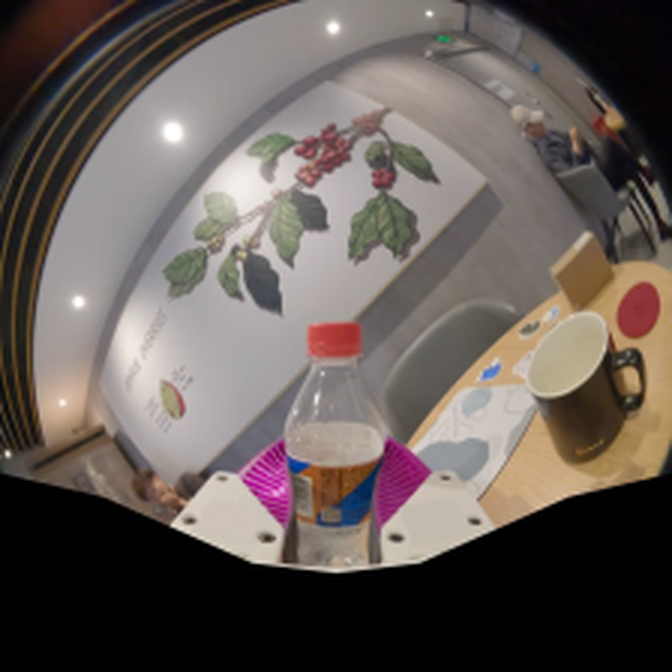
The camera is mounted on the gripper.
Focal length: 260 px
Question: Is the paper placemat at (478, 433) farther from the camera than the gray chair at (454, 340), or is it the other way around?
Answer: The gray chair

